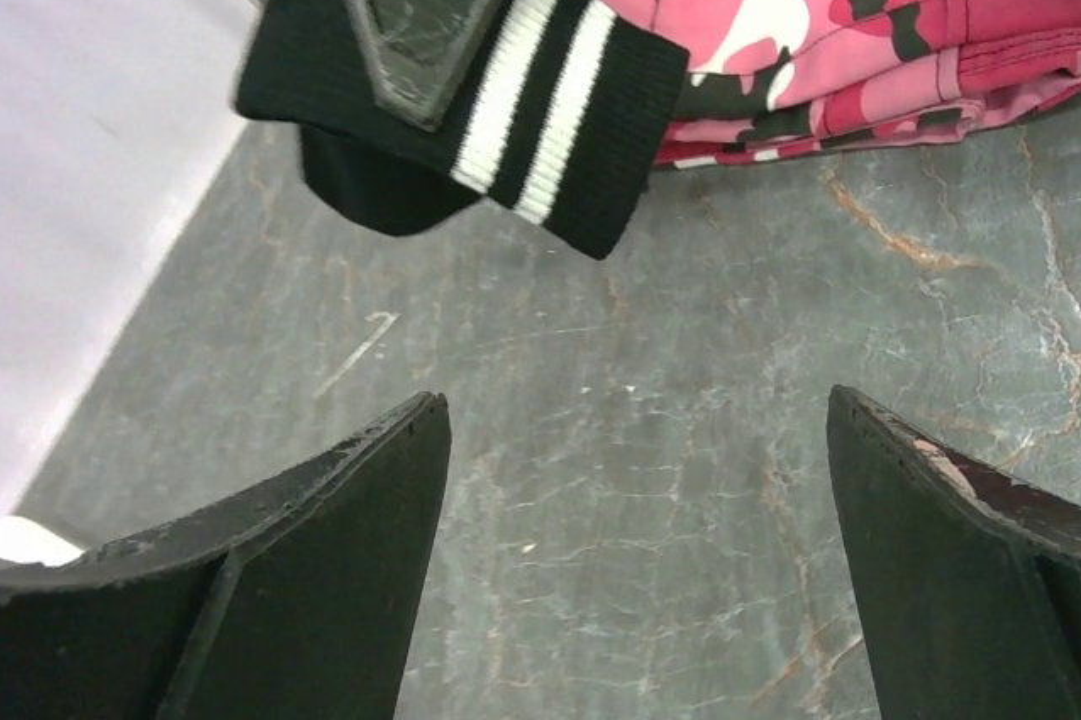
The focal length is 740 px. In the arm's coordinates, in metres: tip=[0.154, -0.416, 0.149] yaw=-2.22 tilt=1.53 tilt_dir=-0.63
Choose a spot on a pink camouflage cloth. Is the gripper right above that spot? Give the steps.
Pink camouflage cloth: at (881, 26)
Where the gripper would land: (832, 581)
Gap right in the image ≈ 0.071 m
Gap up in the image ≈ 0.209 m
Image right, in the arm's axes = (cos(yaw), sin(yaw)) = (cos(-2.22), sin(-2.22)) = (-0.605, -0.797)
Image up, in the arm's axes = (-sin(yaw), cos(yaw)) = (0.797, -0.605)
Move = gap right · image right + gap up · image up = 0.071 · (-0.605, -0.797) + 0.209 · (0.797, -0.605) = (0.124, -0.183) m
Goal = tip + move = (0.154, -0.416) + (0.124, -0.183) = (0.278, -0.599) m
Length of the move = √(0.124² + (-0.183)²) = 0.221 m
Lined up (within 0.02 m)? 0.221 ≥ 0.02, so no
